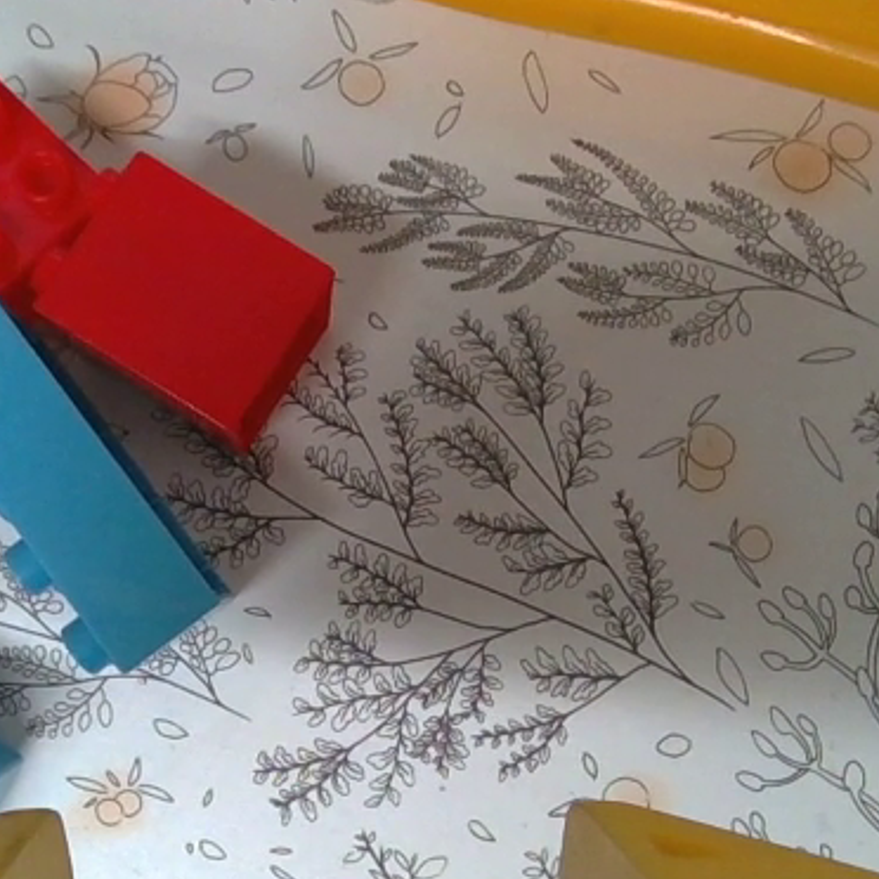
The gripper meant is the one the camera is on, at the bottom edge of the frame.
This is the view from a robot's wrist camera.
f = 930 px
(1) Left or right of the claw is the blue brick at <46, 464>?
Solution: left
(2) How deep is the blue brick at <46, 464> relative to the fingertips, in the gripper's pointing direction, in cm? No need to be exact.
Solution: 6 cm
